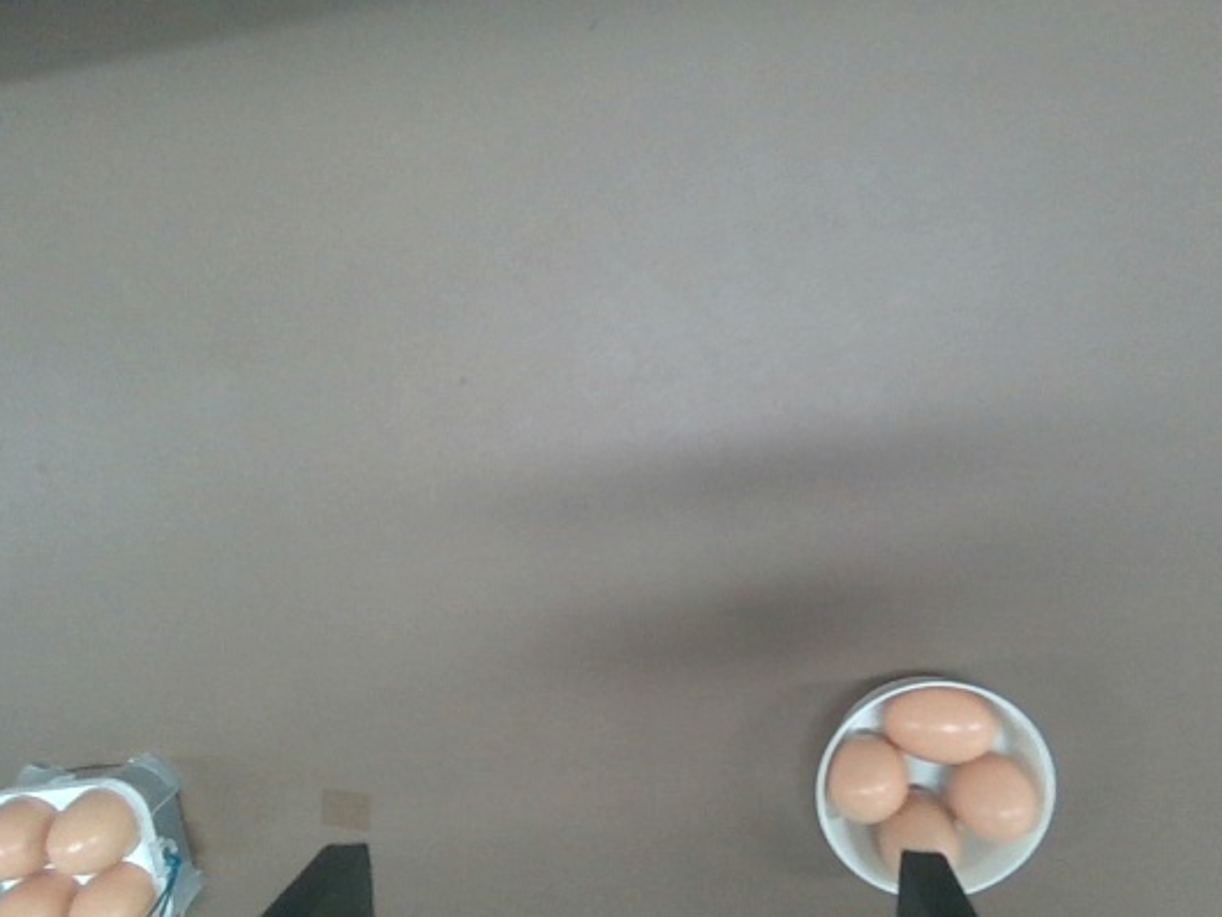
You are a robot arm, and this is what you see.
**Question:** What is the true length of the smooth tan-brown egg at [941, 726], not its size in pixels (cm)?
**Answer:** 6 cm

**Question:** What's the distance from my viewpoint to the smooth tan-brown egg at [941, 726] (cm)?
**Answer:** 45 cm

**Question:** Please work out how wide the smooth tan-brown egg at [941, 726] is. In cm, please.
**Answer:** 4 cm

